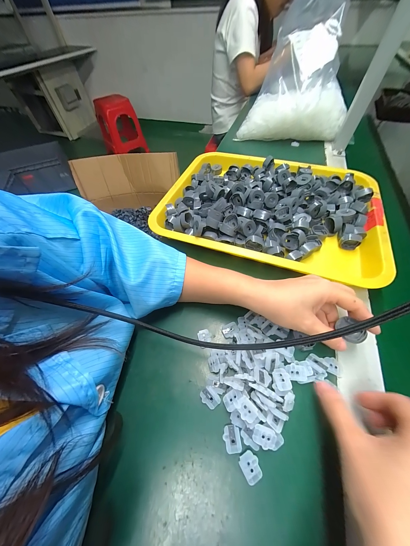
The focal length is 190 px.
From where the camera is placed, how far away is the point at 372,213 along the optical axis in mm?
322

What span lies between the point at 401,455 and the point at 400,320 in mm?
283

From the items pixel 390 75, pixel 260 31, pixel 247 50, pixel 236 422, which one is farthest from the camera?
pixel 390 75

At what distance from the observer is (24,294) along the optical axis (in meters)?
0.15

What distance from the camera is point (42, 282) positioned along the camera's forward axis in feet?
0.51

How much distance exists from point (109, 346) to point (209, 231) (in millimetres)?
222

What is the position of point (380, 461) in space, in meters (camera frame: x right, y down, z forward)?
(0.118, 0.128, 0.125)

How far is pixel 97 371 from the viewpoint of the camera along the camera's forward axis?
168 millimetres

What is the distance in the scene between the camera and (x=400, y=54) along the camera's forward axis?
1076 millimetres

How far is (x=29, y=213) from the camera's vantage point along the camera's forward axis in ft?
0.58

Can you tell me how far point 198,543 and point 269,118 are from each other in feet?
2.49

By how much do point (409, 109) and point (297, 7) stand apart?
1.827ft

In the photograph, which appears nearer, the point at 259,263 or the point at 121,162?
the point at 259,263

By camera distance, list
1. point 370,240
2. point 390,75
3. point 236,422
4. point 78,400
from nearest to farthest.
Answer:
point 78,400 < point 236,422 < point 370,240 < point 390,75

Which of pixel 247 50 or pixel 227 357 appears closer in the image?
pixel 227 357

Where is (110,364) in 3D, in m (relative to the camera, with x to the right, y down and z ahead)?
(-0.092, 0.089, 0.180)

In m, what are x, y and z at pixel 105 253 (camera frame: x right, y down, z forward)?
(-0.121, -0.024, 0.224)

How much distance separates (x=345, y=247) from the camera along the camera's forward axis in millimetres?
316

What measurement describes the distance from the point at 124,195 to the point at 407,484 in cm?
135.1

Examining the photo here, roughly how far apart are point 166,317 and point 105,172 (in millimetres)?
1134

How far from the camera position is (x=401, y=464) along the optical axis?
11.9cm

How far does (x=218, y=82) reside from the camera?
0.90 m

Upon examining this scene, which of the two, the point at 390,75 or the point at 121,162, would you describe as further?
the point at 390,75
